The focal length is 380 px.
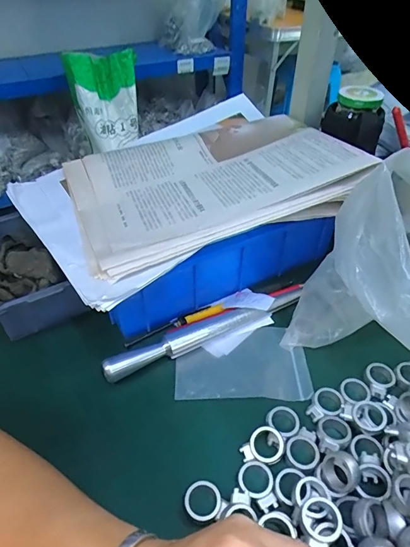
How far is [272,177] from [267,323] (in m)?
0.148

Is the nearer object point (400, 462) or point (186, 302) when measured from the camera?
point (400, 462)

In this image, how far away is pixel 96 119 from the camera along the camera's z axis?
1.474m

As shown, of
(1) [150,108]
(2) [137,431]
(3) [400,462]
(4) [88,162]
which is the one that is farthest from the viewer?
(1) [150,108]

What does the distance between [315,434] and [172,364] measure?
0.138 m

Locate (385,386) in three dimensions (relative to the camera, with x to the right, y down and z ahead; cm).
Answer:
(16.1, 10.1, 34.2)

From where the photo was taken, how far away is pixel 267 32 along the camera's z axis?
4.787 feet

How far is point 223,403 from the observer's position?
12.92 inches

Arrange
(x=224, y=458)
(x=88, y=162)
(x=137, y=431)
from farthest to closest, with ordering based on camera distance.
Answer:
(x=88, y=162) → (x=137, y=431) → (x=224, y=458)

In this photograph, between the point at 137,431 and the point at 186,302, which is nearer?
the point at 137,431

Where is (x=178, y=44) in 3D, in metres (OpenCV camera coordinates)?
(-0.108, -0.922, 1.542)

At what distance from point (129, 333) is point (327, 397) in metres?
0.195

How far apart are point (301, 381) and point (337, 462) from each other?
78 mm

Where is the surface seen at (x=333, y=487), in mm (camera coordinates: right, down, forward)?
(93, 155, 276)

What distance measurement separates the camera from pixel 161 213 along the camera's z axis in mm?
359

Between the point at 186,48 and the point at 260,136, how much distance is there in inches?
52.99

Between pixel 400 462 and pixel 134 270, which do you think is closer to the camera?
pixel 400 462

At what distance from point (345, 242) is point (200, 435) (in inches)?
7.67

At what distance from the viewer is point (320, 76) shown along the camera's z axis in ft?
1.434

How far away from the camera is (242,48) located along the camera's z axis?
1.648 metres

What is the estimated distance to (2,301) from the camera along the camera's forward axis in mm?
350

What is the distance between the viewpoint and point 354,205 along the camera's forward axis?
0.989 feet

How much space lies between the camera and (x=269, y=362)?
1.206ft
